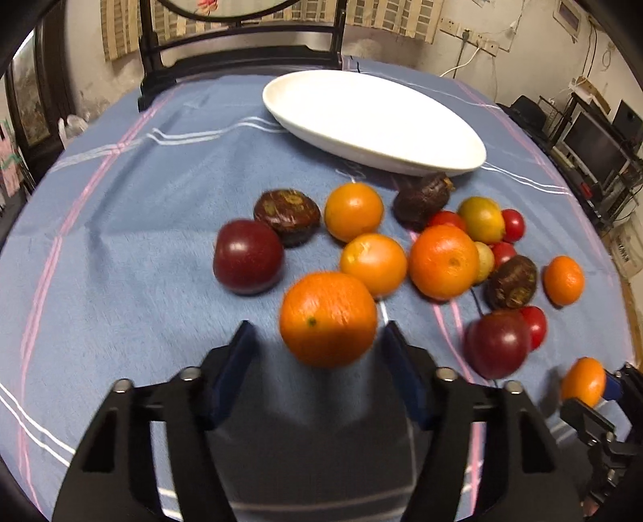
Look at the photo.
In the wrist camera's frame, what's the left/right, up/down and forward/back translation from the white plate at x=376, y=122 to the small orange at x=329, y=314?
left by 64 mm, down by 187 mm and back by 157 mm
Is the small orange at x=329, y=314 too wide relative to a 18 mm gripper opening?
yes
